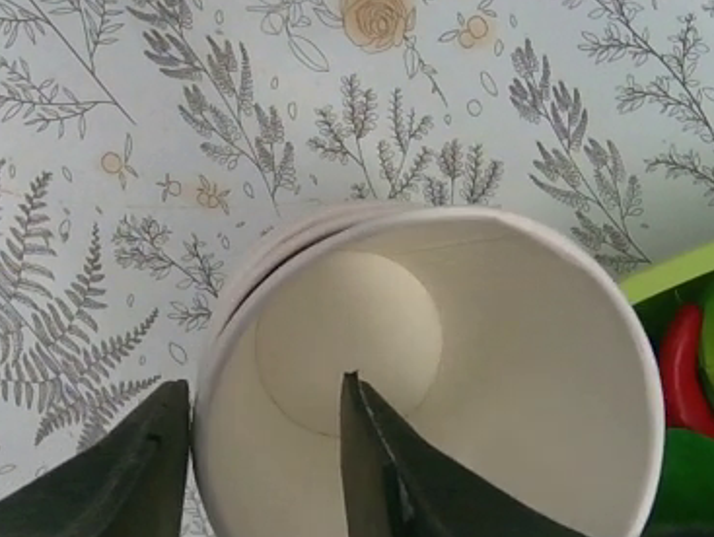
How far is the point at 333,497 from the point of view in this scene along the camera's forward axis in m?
0.200

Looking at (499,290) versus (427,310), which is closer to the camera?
(499,290)

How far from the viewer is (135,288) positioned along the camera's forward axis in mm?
311

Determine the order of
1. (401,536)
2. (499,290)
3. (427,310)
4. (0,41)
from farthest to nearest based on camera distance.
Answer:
(0,41)
(427,310)
(499,290)
(401,536)

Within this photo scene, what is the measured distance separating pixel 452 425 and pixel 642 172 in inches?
6.72

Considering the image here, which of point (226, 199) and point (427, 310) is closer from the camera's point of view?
point (427, 310)

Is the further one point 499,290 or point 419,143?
point 419,143

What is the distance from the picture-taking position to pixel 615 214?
0.334 metres

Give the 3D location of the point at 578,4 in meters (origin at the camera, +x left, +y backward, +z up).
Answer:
(-0.089, -0.327, 0.107)

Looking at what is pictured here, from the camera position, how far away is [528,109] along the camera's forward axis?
1.072ft

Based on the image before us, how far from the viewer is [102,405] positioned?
313 mm

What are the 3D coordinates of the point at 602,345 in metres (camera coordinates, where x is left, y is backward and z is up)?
(-0.052, -0.168, -0.016)

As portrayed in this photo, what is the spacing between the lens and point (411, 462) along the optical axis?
0.101 meters

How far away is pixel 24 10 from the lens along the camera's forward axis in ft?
0.981

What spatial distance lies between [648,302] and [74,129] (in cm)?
22.9

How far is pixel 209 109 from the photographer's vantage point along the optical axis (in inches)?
12.23

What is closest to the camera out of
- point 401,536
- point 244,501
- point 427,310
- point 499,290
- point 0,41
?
point 401,536

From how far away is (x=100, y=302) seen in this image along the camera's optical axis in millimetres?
310

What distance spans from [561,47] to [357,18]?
0.085 meters

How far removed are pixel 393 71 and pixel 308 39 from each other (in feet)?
0.122

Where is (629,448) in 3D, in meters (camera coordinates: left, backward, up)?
(-0.056, -0.165, -0.038)

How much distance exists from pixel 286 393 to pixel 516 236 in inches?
4.05

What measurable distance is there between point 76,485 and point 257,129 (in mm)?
240
